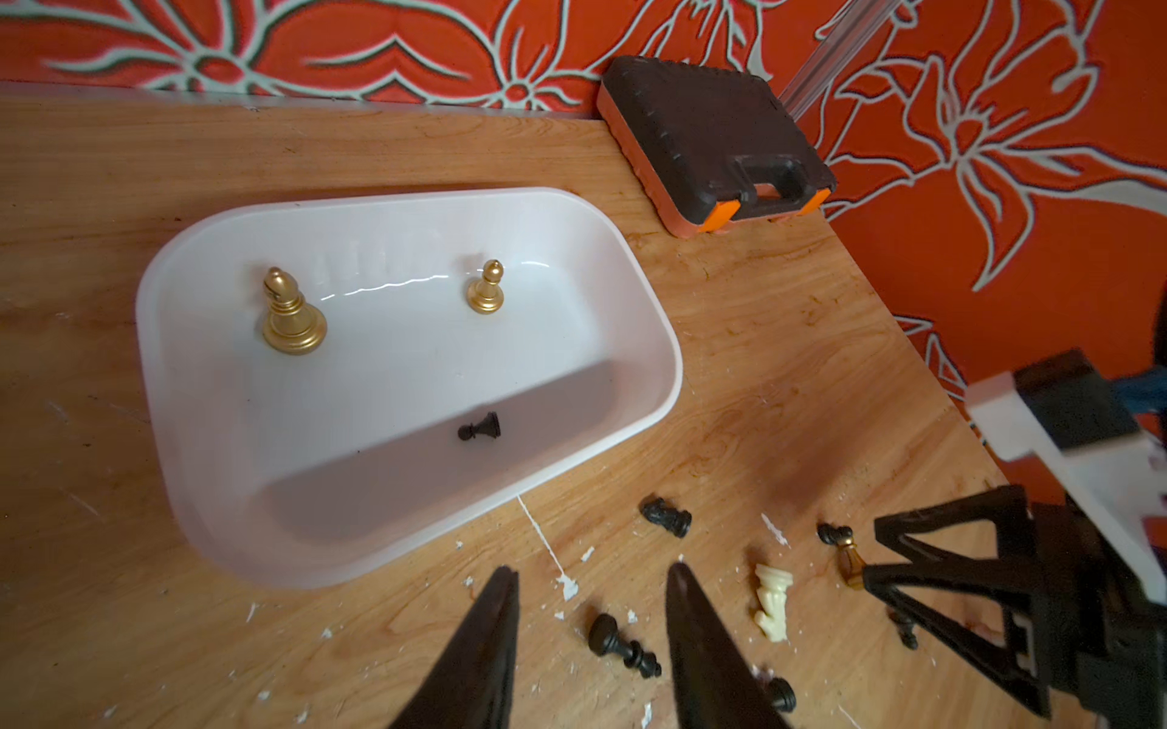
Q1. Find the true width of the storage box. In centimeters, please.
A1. 16.3 cm

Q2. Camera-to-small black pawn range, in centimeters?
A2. 24.8 cm

